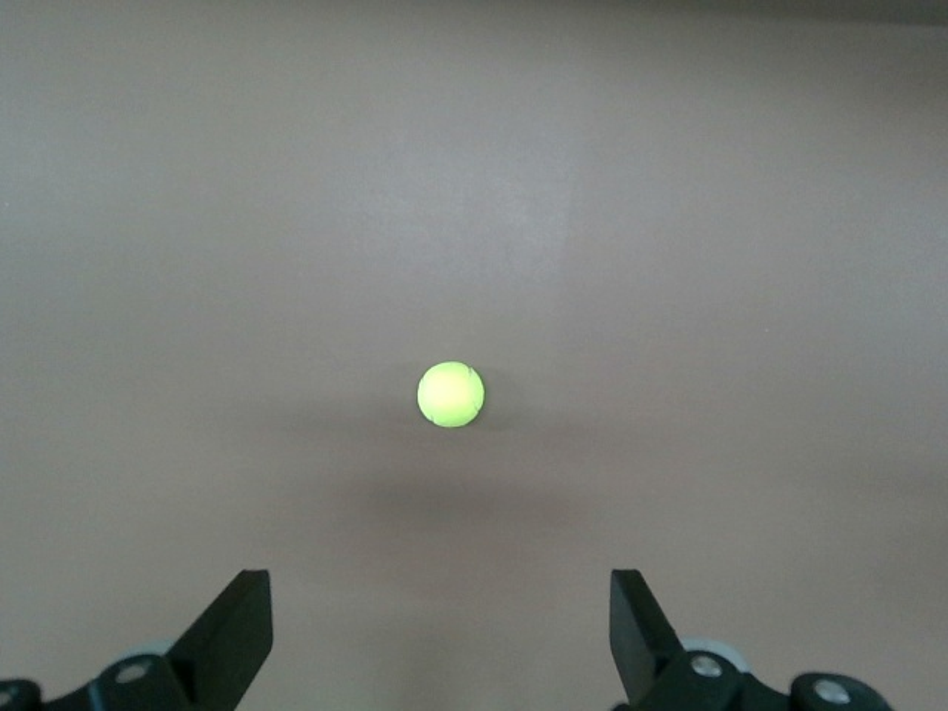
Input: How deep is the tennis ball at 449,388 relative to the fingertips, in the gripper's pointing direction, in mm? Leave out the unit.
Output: 380
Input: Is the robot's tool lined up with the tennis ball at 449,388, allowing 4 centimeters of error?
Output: yes
